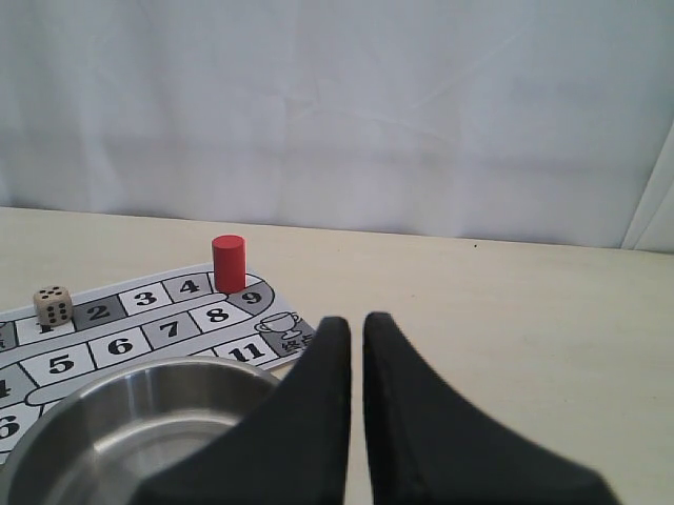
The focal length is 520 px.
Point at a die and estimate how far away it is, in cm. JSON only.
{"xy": [53, 300], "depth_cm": 48.3}
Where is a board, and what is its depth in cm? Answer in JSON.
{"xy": [166, 315], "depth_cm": 51.9}
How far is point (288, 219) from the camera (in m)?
0.731
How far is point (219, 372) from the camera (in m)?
0.391
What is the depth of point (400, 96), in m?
0.646
